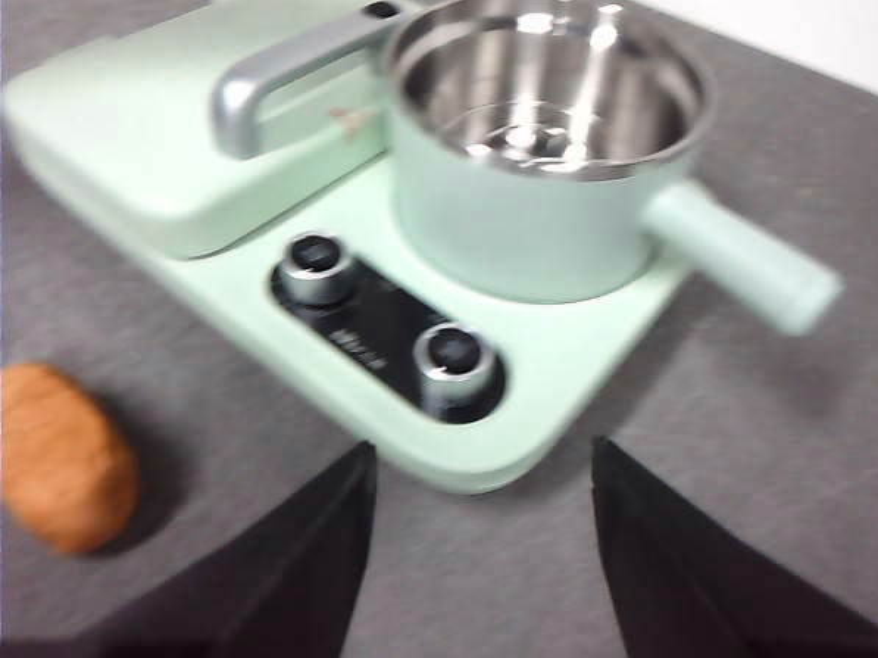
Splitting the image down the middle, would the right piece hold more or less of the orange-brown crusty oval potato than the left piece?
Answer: less
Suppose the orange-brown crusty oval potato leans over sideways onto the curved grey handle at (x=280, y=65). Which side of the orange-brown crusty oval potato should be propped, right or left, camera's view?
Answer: right
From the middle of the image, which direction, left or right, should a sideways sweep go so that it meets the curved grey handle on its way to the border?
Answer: left
